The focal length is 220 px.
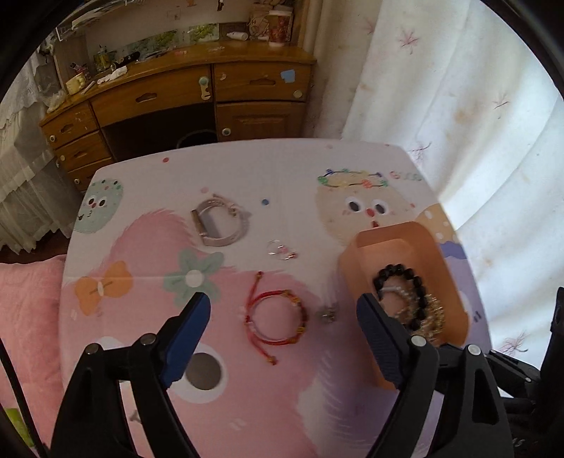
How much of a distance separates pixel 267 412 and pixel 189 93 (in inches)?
33.24

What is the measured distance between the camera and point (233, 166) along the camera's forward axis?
1.062 ft

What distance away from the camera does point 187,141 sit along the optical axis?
961 mm

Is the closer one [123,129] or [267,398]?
[267,398]

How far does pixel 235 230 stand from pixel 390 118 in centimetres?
44.6

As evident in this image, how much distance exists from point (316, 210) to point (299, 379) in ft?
0.701

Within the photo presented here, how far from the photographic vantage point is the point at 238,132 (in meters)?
0.773

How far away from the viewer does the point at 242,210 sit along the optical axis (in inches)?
11.16

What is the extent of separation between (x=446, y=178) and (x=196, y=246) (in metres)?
0.442

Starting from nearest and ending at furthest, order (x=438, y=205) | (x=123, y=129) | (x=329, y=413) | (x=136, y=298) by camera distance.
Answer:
(x=329, y=413) → (x=136, y=298) → (x=438, y=205) → (x=123, y=129)

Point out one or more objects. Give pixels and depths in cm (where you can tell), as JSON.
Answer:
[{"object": "silver watch", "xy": [222, 222], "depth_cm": 27.2}, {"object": "pink cushion", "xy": [25, 317]}, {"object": "red cord bracelet", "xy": [279, 314]}, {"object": "peach tray", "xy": [367, 243], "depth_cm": 26.4}, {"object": "black bead bracelet", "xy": [408, 275]}, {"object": "white curtain", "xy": [458, 88]}]

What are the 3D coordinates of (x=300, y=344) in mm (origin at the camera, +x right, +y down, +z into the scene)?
(21, 110, 208)

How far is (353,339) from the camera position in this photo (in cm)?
21.4

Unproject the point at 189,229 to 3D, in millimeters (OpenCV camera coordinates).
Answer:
(-117, -12, 263)

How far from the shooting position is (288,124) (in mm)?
773

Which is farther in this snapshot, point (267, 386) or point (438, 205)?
point (438, 205)

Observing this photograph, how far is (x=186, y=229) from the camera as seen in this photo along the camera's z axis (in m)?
0.261

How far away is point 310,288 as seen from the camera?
0.789 feet
